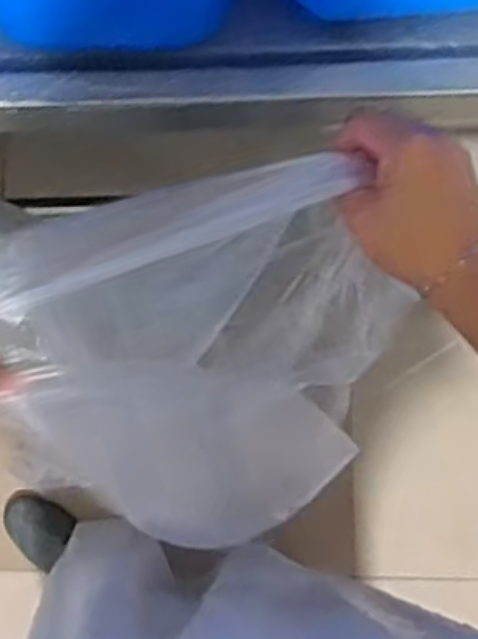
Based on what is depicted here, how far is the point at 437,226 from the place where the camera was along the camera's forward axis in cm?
49.2

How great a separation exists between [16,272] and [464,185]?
261mm

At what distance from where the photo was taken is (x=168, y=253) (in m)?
0.528

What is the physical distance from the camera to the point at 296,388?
0.590m

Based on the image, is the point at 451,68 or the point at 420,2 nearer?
the point at 420,2

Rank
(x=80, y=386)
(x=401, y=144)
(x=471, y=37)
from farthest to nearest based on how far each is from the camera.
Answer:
(x=471, y=37) > (x=80, y=386) > (x=401, y=144)

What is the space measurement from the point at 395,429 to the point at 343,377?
0.880 metres

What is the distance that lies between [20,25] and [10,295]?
20.2cm

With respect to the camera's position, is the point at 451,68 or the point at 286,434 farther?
the point at 451,68

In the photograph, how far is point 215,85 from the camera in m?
0.644

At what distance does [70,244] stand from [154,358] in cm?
10.2

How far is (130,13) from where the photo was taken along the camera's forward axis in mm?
573

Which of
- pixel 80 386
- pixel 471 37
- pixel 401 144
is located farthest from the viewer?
pixel 471 37

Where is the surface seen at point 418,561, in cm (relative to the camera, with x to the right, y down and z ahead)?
(29.1, 39.4, 144.4)

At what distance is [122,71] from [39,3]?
78 millimetres

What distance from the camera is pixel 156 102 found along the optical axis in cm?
63.2

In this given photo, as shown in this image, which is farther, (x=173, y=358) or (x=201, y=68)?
(x=201, y=68)

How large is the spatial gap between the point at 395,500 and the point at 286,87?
962 mm

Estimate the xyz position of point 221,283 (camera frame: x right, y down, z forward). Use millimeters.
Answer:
(-12, -24, 573)

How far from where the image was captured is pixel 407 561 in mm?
1451

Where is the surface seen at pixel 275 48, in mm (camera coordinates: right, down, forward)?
(26, -198, 644)

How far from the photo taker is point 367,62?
0.649 m

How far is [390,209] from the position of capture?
0.494 m
